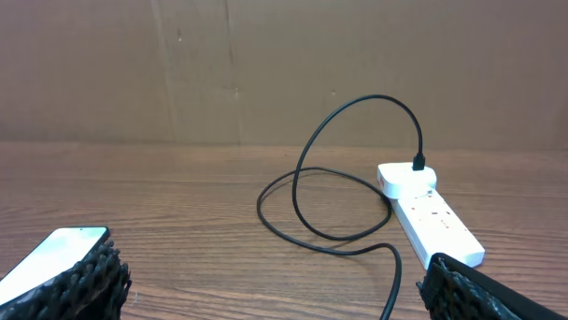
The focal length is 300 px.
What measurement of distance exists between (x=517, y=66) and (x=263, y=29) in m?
0.451

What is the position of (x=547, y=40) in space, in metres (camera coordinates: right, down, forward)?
(0.441, -0.199, 0.505)

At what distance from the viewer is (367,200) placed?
0.452 m

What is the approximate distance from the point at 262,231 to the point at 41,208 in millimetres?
353

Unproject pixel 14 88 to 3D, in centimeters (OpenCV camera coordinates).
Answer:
(-61.5, -16.3, 67.6)

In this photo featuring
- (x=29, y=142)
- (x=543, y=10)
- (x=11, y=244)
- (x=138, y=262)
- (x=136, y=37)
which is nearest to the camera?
(x=138, y=262)

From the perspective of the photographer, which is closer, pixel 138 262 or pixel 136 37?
pixel 138 262

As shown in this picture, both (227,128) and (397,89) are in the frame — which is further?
(227,128)

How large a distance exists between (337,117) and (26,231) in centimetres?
53.2

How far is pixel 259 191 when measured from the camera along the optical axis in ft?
1.593

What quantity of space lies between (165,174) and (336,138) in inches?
13.33

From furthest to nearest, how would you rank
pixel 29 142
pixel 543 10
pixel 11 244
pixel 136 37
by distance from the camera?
1. pixel 29 142
2. pixel 136 37
3. pixel 543 10
4. pixel 11 244

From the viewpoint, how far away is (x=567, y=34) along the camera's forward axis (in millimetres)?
498

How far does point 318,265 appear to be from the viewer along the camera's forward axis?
343 mm

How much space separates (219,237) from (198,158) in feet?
0.827

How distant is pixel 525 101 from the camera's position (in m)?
0.550

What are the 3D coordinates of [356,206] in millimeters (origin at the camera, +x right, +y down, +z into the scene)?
(105, 67, 440)

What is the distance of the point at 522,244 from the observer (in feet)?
1.183

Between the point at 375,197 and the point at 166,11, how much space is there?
49.9 centimetres

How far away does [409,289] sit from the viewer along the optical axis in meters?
0.308

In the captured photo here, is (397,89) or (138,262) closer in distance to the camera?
(138,262)

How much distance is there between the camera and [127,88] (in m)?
0.637

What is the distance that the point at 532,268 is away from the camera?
328 millimetres
